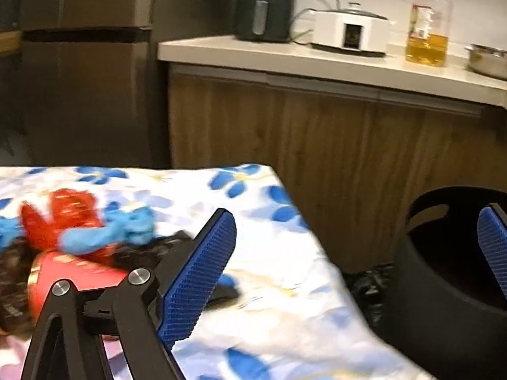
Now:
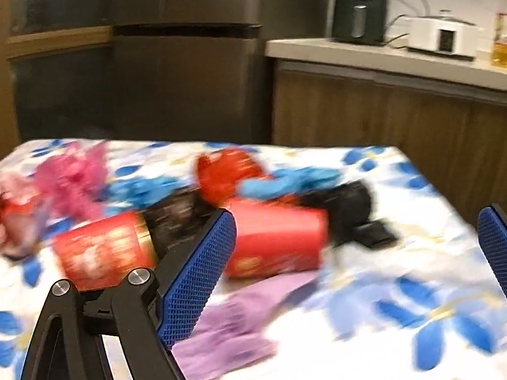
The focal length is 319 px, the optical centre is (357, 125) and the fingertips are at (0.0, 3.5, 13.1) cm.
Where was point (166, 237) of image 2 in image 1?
[0, 294]
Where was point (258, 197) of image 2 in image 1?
[74, 252]
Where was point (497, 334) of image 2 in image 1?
out of view
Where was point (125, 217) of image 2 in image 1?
out of view
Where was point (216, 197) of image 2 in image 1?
[41, 250]
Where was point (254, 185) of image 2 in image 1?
[76, 236]
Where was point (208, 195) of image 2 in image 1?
[34, 247]
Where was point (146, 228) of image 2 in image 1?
out of view
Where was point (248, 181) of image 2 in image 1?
[72, 231]
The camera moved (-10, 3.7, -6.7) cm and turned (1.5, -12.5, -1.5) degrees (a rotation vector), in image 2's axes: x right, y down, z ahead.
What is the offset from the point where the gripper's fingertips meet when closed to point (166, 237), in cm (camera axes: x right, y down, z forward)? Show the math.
Match in image 1: (0, 294)
Lens distortion: too large to triangulate
Depth ≈ 21.0 cm
Right of the camera ≈ -15.3 cm
Down from the camera ≈ 9.0 cm
Offset = (right, down, depth) − fingertips = (-15.3, 9.0, 21.0) − (0.0, 3.5, 13.1) = (-15.3, 5.5, 7.9) cm
Between the fingers? no
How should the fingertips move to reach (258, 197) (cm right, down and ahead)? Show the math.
Match in image 1: (74, 252)
Lens distortion: too large to triangulate
Depth ≈ 28.1 cm
Right of the camera ≈ -9.1 cm
Down from the camera ≈ 6.6 cm
Offset = (right, down, depth) − fingertips = (-9.1, 6.6, 28.1) − (0.0, 3.5, 13.1) = (-9.1, 3.1, 15.0) cm
Between the fingers? no
